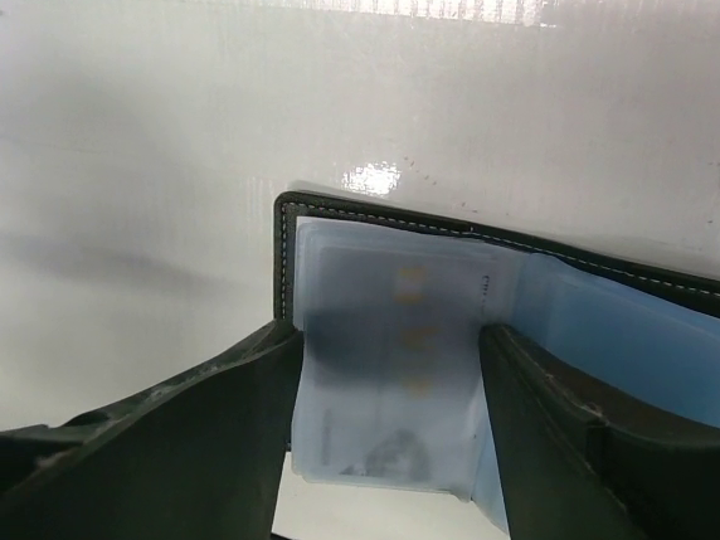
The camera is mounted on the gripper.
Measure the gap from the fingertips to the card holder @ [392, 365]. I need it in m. 0.011 m.
